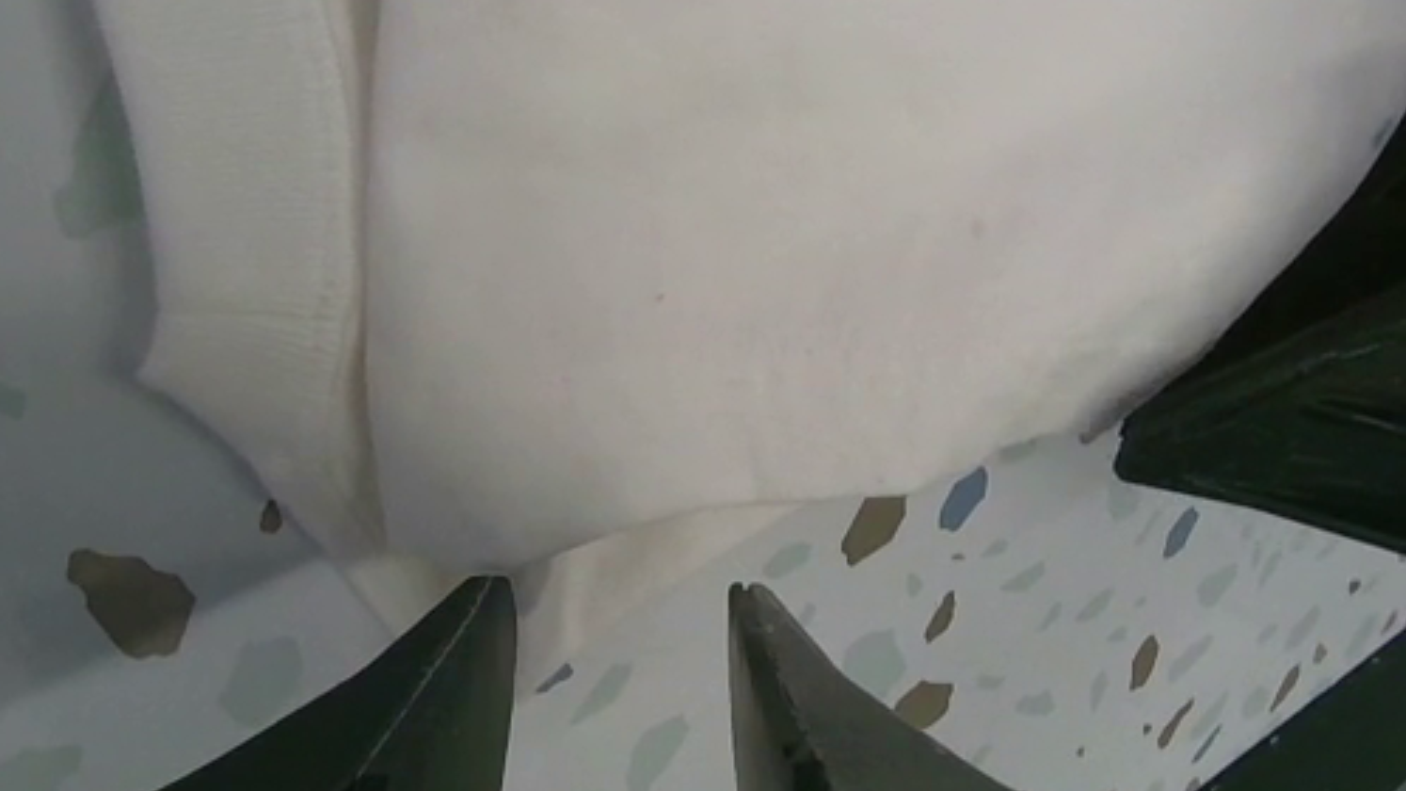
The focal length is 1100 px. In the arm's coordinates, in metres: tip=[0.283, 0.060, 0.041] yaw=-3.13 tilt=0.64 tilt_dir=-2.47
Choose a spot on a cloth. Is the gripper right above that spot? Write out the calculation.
Cloth: pixel (670, 128)
Spot straight below the gripper: (564, 543)
Offset right in the picture ≈ 0.022 m
Offset up in the picture ≈ 0.056 m
Picture right, in the arm's axes = (cos(yaw), sin(yaw)) = (cos(-3.13), sin(-3.13)) = (-1.000, -0.012)
Picture up, in the arm's axes = (-sin(yaw), cos(yaw)) = (0.012, -1.000)
Move = offset right × picture right + offset up × picture up = 0.022 × (-1.000, -0.012) + 0.056 × (0.012, -1.000) = (-0.021, -0.056) m
New position = tip + move = (0.283, 0.060) + (-0.021, -0.056) = (0.262, 0.004) m
Length of the move = √((-0.021)² + (-0.056)²) = 0.060 m
Lined up (within 0.02 m)? 0.060 ≥ 0.02, so no
